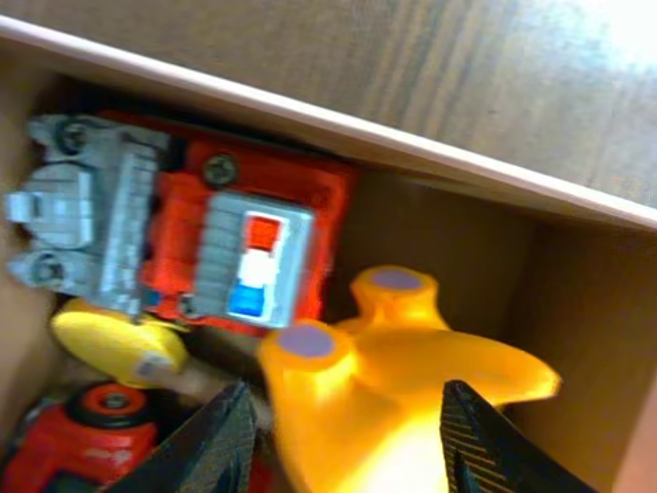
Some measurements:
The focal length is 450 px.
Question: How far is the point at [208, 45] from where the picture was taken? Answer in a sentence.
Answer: In camera coordinates, the point at [208, 45] has a depth of 18 cm.

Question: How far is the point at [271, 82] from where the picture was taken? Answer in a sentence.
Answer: In camera coordinates, the point at [271, 82] has a depth of 19 cm.

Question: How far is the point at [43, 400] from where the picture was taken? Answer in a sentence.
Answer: In camera coordinates, the point at [43, 400] has a depth of 18 cm.

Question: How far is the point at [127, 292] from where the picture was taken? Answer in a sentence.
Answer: In camera coordinates, the point at [127, 292] has a depth of 13 cm.

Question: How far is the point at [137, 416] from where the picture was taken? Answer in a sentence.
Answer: In camera coordinates, the point at [137, 416] has a depth of 18 cm.

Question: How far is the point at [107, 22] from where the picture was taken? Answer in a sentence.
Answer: In camera coordinates, the point at [107, 22] has a depth of 18 cm.

